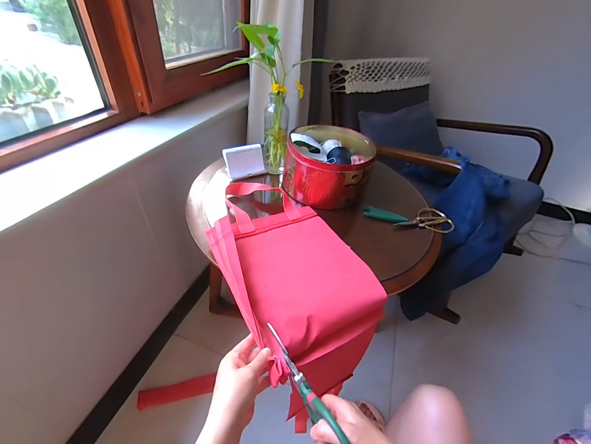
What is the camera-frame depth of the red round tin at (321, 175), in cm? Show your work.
Edge pixels: (284, 162), (374, 162)
True size parallel to the image plane ≈ 21.8 cm
Size in the image = 374 - 284 = 90 px
Focal length ≈ 270 px
Depth = focal length × true size / size in the image = 270 × 21.8 / 90 = 65.4 cm
